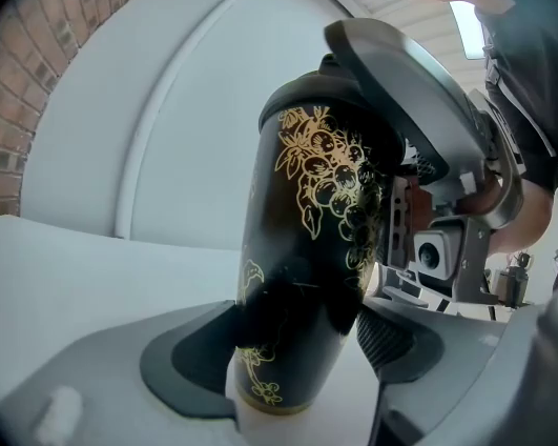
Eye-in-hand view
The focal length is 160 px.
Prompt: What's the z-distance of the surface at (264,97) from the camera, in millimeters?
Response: 495 mm

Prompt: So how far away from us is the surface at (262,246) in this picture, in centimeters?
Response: 8 cm

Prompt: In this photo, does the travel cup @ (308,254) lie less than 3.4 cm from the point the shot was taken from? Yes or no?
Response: no

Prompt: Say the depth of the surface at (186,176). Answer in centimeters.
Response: 42 cm

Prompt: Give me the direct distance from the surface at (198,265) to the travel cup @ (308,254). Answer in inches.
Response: 15 in

